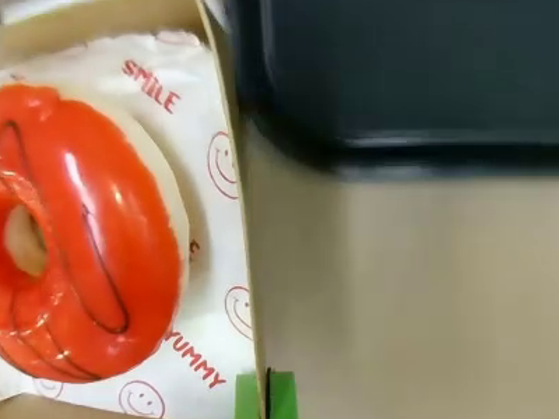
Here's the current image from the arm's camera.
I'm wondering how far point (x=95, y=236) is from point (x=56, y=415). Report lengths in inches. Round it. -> 4
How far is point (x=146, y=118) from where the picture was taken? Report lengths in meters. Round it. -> 0.13
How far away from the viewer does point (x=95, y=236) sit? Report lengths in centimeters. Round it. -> 11
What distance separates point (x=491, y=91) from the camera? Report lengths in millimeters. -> 214
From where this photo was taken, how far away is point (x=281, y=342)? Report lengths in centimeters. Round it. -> 26
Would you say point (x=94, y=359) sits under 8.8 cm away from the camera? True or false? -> False.
